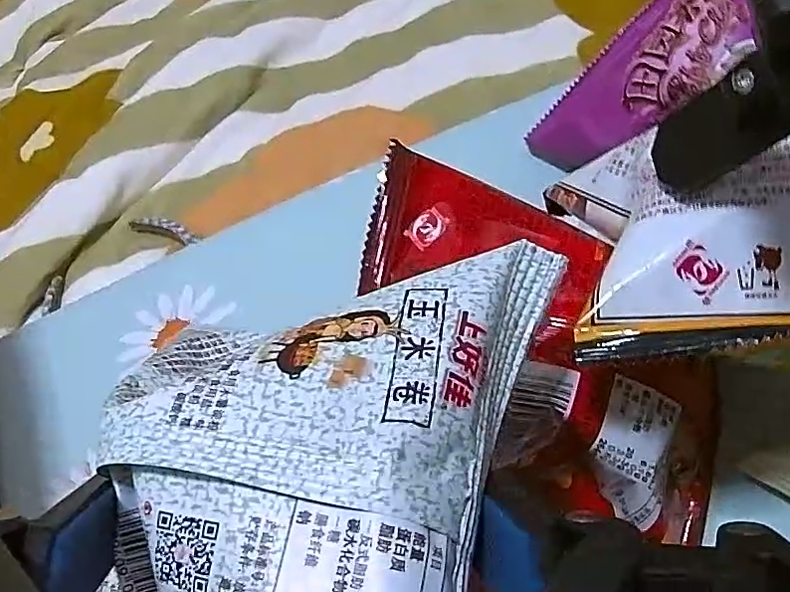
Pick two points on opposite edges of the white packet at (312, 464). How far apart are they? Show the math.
True span ≈ 7.3 cm
Endpoints: (99, 453), (484, 474)
Span in the image = √((484 − 99)² + (474 − 453)²) = 386 px
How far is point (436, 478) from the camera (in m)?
0.124
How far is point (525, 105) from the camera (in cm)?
33.4
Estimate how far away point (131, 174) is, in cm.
65.7
